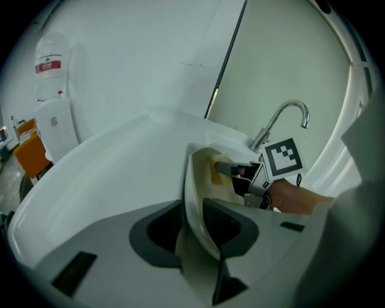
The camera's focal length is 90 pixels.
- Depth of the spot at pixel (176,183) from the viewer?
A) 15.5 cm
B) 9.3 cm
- A
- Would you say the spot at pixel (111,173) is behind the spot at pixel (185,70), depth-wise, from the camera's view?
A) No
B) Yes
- A
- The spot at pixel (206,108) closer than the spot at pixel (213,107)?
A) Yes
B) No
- A
